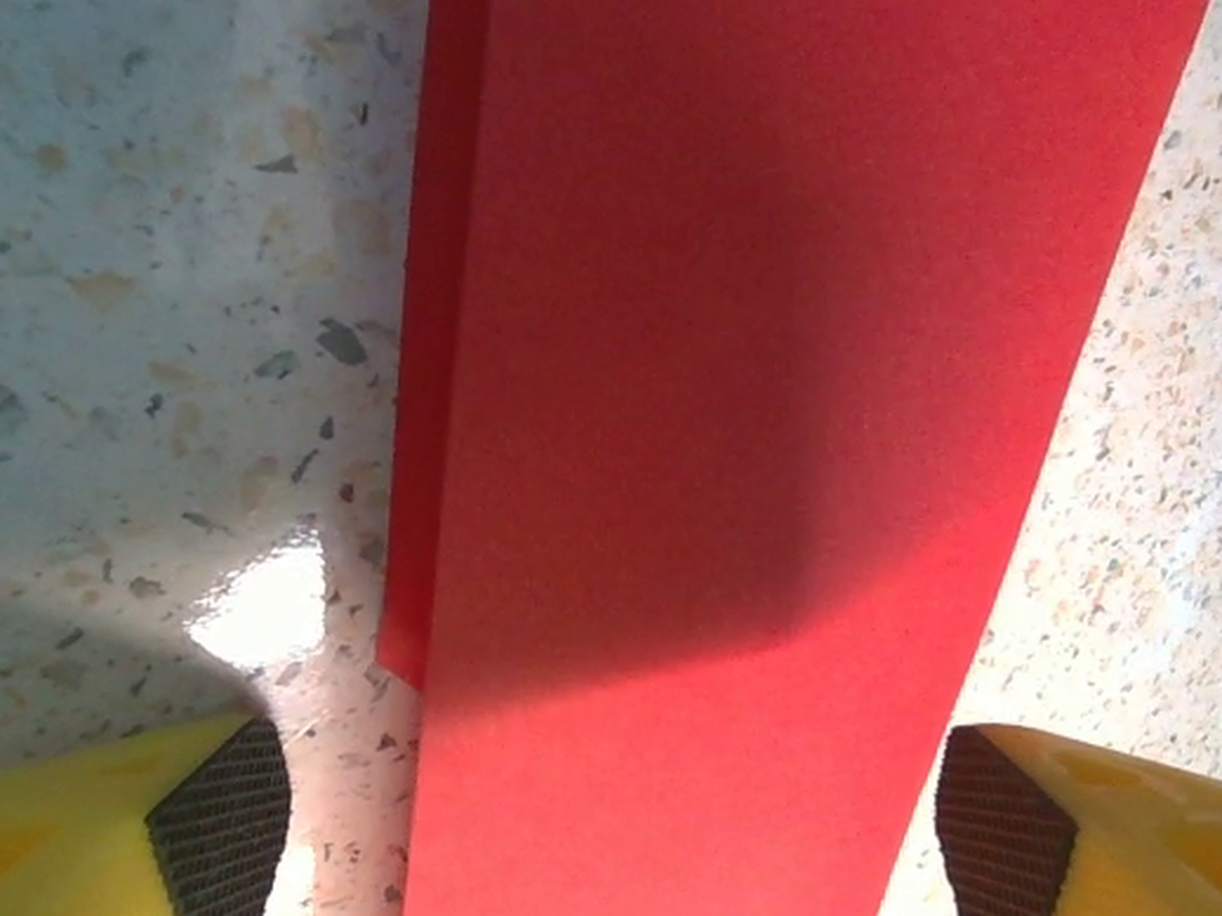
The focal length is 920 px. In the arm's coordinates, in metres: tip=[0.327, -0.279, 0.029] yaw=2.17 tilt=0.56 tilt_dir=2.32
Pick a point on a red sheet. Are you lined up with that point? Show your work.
Red sheet: at (787, 288)
Going straight down, the gripper lands at: (587, 736)
Error right in the image ≈ 0.022 m
Error up in the image ≈ 0.045 m
Image right, in the arm's axes = (cos(yaw), sin(yaw)) = (cos(2.17), sin(2.17)) = (-0.564, 0.826)
Image up, in the arm's axes = (-sin(yaw), cos(yaw)) = (-0.826, -0.564)
Move = error right * image right + error up * image up = 0.022 * (-0.564, 0.826) + 0.045 * (-0.826, -0.564) = (-0.050, -0.007) m
New position = tip + move = (0.327, -0.279) + (-0.050, -0.007) = (0.277, -0.286) m
Length of the move = sqrt((-0.050)^2 + (-0.007)^2) = 0.050 m
Lined up (within 0.02 m)? 0.050 >= 0.02, so no
